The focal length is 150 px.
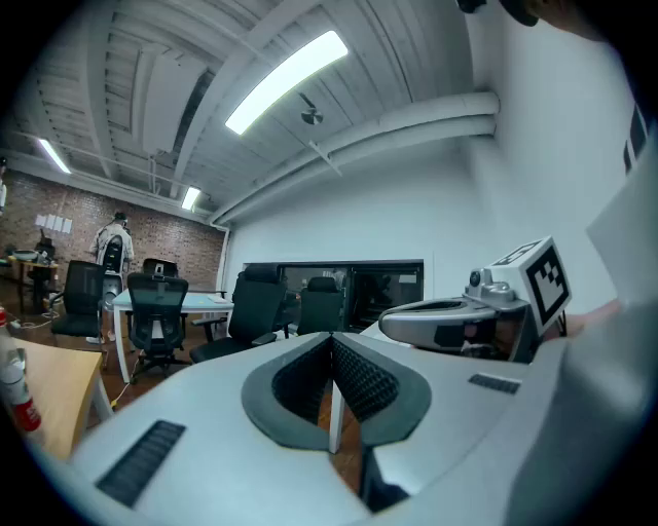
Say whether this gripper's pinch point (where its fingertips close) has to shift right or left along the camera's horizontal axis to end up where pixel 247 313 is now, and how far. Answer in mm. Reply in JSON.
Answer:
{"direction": "left", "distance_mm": 699}

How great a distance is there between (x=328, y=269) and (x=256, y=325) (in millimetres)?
1404

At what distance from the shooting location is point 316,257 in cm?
207.8

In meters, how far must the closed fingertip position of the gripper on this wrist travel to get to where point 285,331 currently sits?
1.58

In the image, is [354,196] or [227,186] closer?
[354,196]

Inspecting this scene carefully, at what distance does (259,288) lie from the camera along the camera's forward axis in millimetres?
1272

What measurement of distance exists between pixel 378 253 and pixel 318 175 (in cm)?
149.7

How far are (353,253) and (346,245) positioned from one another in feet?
0.45

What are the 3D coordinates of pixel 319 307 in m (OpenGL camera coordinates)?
(-0.117, -0.541, -1.698)

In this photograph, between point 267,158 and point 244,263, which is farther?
point 244,263

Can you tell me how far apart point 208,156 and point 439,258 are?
11.344 feet

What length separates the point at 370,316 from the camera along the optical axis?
199.2 cm

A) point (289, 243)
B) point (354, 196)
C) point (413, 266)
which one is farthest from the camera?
point (289, 243)

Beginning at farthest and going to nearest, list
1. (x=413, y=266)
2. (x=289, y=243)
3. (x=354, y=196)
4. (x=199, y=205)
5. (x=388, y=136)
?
(x=199, y=205) > (x=289, y=243) > (x=354, y=196) > (x=413, y=266) > (x=388, y=136)

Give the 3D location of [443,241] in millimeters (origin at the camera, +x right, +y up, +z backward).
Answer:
(1104, 173, -1306)

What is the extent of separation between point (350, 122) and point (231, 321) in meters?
2.45

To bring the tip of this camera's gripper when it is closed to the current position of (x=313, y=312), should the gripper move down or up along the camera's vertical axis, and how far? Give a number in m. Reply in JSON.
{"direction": "down", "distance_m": 0.547}

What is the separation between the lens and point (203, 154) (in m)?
1.77

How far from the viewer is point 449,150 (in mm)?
1344

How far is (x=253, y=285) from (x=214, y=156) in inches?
89.96

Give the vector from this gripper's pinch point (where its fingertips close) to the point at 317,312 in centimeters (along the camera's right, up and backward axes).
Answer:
(-14.8, -54.3, -157.1)

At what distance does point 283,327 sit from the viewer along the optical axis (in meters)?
1.40

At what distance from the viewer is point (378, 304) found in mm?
1963

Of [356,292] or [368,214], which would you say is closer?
[368,214]

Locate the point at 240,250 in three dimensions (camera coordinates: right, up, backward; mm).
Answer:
(-2090, 223, -3332)

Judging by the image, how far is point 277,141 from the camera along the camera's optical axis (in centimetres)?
177.0

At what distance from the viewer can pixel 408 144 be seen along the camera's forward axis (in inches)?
48.35
